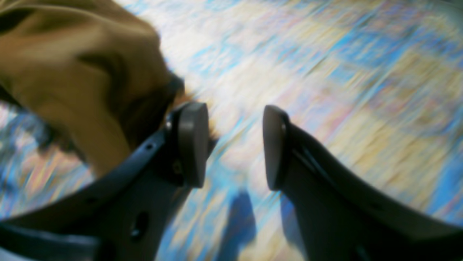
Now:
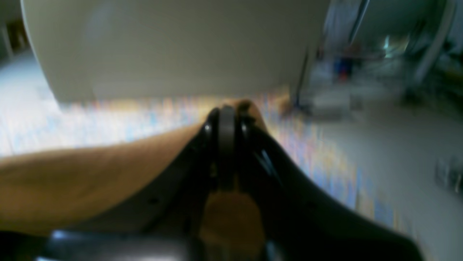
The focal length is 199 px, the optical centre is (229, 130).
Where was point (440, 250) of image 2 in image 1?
out of view
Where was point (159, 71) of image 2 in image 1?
out of view
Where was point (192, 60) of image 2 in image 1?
out of view
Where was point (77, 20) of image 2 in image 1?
out of view
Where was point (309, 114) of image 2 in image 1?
out of view
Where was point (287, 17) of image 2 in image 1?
out of view
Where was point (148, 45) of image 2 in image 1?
out of view
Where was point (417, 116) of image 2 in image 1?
out of view
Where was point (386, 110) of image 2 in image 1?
out of view
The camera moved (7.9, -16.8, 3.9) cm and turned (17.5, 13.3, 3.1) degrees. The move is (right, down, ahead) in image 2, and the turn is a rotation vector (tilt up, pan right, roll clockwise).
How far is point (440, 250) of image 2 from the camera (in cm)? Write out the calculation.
Match in image 1: out of view, so can't triangulate
Estimated depth ~ 27.3 cm
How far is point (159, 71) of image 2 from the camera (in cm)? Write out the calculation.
Match in image 1: out of view, so can't triangulate
Estimated depth ~ 58.6 cm
